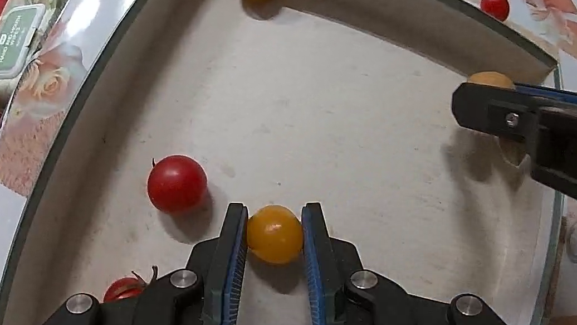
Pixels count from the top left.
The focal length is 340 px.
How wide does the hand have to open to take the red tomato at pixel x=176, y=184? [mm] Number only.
22
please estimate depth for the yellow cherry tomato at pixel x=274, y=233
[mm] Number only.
109
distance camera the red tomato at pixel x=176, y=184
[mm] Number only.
116
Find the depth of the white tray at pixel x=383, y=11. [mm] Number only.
170
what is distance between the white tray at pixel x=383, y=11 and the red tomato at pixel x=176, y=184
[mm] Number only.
134
